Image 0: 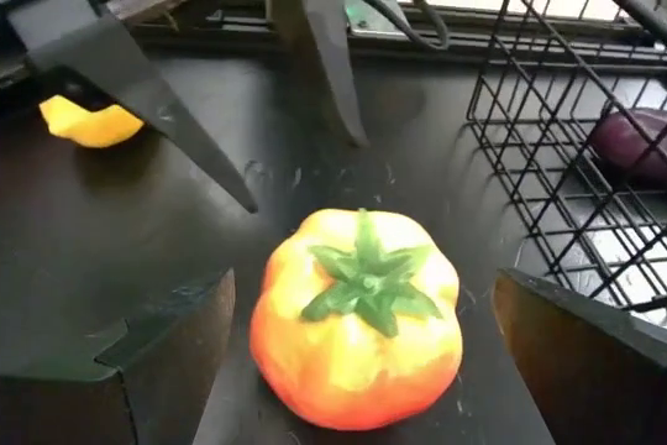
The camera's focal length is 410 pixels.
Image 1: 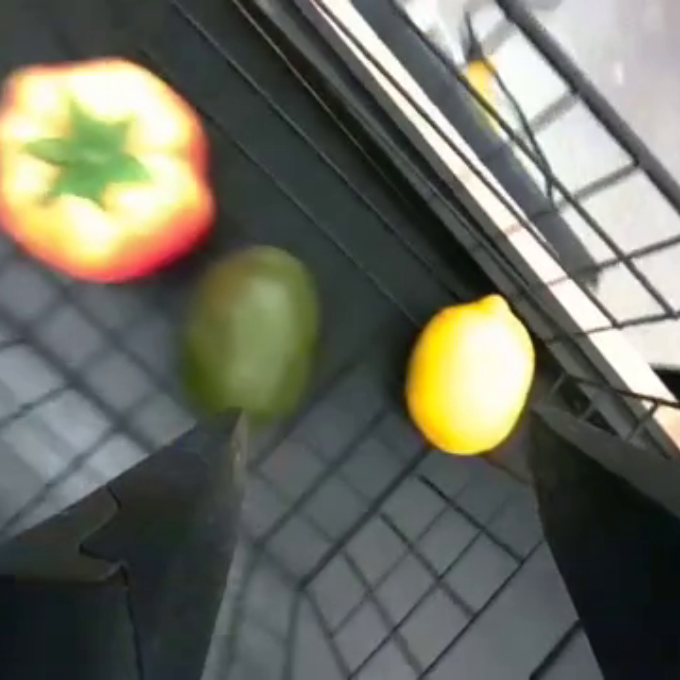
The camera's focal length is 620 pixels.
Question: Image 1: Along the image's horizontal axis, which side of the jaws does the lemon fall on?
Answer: right

